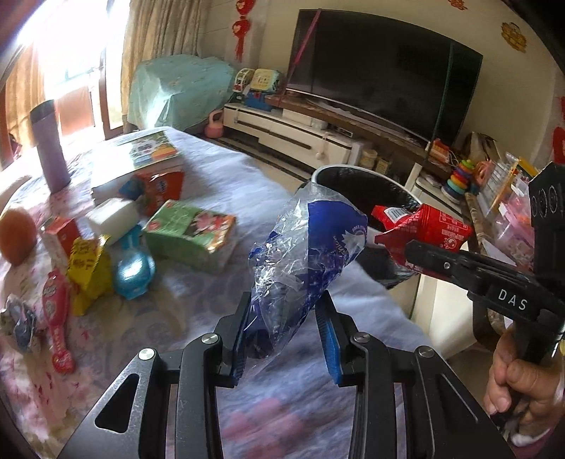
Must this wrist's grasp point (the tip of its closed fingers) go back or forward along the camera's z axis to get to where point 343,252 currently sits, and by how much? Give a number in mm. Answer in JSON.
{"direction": "back", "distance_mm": 20}

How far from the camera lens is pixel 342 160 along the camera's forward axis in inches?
45.73

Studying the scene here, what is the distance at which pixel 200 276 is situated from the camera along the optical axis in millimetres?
189

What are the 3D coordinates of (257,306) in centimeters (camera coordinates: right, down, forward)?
(-1.2, 2.8, 9.3)

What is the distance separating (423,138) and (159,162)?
1287 mm

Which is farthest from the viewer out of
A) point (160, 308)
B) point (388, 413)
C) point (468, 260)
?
point (160, 308)

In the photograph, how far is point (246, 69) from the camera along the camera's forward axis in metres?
1.319

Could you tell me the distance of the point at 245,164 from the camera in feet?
1.132

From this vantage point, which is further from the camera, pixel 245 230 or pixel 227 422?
pixel 245 230

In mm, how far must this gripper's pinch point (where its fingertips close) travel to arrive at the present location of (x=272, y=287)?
38

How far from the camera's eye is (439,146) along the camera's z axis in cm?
87.7

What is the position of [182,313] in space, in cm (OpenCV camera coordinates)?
(-8.7, 6.0, 16.3)

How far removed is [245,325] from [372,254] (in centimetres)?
17.8

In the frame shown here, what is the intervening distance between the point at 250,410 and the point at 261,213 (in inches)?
8.17

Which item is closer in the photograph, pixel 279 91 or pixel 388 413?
pixel 388 413

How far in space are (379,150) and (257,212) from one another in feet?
3.940

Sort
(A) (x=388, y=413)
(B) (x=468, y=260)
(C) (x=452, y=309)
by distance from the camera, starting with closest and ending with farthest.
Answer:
(A) (x=388, y=413) < (B) (x=468, y=260) < (C) (x=452, y=309)

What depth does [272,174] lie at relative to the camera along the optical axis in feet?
4.314

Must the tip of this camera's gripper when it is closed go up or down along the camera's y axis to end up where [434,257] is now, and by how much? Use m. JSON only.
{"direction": "up", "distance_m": 0.025}

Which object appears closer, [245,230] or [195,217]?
[195,217]

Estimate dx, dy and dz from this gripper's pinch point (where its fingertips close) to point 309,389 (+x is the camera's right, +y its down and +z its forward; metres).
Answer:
(0.018, 0.075, 0.006)

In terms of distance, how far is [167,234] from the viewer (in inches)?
6.95

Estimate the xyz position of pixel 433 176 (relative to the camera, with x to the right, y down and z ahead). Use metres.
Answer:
(0.821, -0.369, 0.980)

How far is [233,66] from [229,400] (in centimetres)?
222.3

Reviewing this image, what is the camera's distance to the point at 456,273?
0.361 feet

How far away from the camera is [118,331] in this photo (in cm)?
13.6

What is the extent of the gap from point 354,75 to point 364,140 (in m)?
0.445
